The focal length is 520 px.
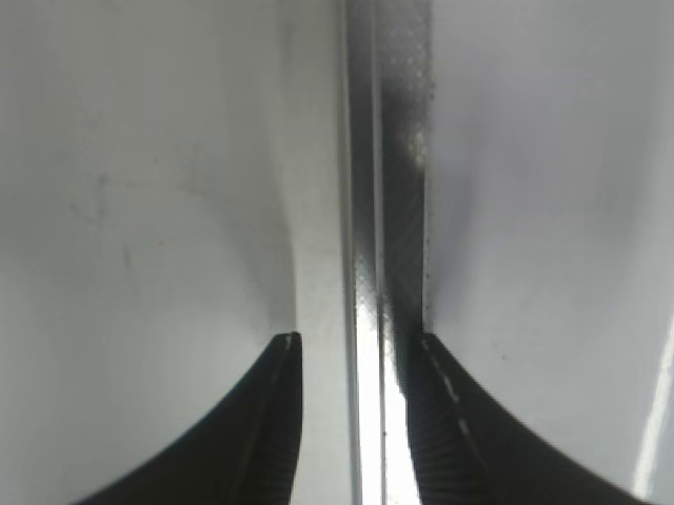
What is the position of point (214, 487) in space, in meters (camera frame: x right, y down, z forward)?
(-0.015, 0.031, 0.063)

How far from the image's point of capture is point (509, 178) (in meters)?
0.113

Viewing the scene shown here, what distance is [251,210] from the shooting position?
0.381ft

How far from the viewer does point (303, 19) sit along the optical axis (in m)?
0.103

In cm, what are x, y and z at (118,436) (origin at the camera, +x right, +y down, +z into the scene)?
(-5.7, 5.3, 13.7)

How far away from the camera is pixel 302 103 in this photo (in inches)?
4.26

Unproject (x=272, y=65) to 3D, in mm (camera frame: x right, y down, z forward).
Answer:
(-13, -35, 106)

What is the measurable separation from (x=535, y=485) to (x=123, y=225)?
9.5 centimetres

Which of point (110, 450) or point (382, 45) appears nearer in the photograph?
point (382, 45)

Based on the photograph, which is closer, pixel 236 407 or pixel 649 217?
pixel 236 407

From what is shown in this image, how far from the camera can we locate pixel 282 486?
91 mm

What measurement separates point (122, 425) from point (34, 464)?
28 mm

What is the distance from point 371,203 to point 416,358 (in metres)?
0.034

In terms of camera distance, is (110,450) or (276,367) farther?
(110,450)

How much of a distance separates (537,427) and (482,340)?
0.102 feet

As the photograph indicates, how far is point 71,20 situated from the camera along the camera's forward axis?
4.06 inches

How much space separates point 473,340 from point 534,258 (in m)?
0.025

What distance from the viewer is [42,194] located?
0.114 metres

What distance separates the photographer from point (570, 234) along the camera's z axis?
11.8 centimetres

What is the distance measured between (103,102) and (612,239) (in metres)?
0.115

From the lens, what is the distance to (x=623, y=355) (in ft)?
0.423
